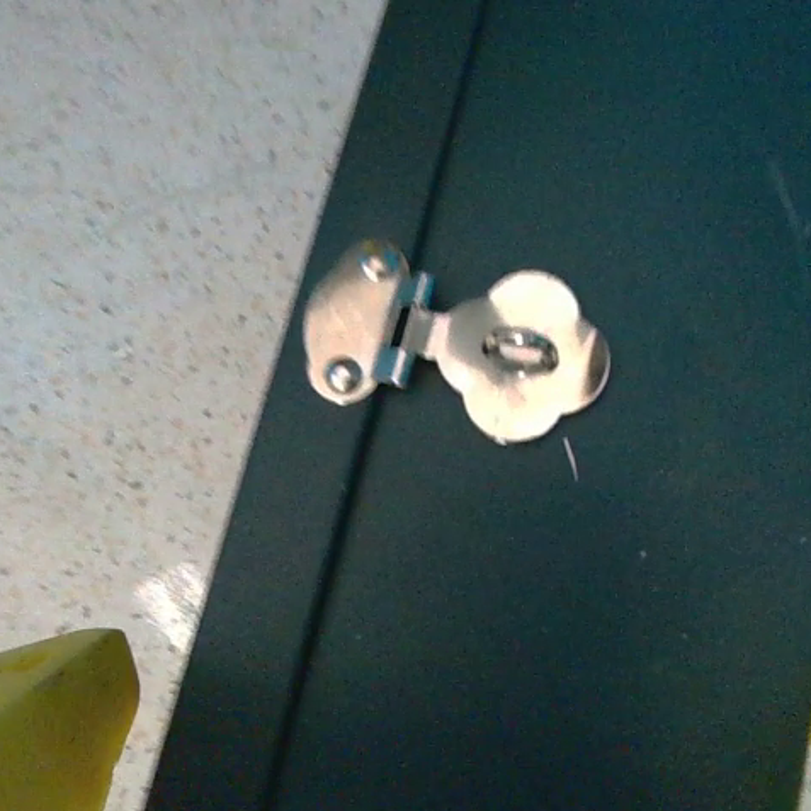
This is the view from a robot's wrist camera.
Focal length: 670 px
Distance from the claw tips to the silver hasp at pixel (454, 349) is estimated at 44 mm.
